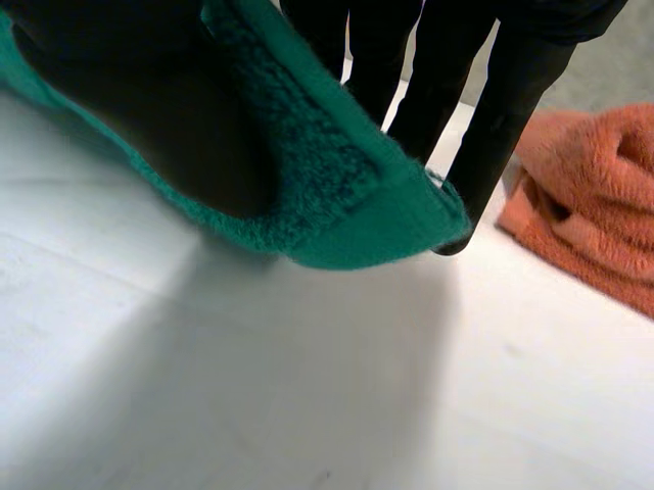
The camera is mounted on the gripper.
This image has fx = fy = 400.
[INFO] pixel x=189, y=435 depth value: 3.8 inches.
[INFO] pixel x=604, y=48 depth value: 20.0 inches.
[INFO] pixel x=98, y=414 depth value: 3.7 inches.
[INFO] pixel x=295, y=475 depth value: 3.8 inches.
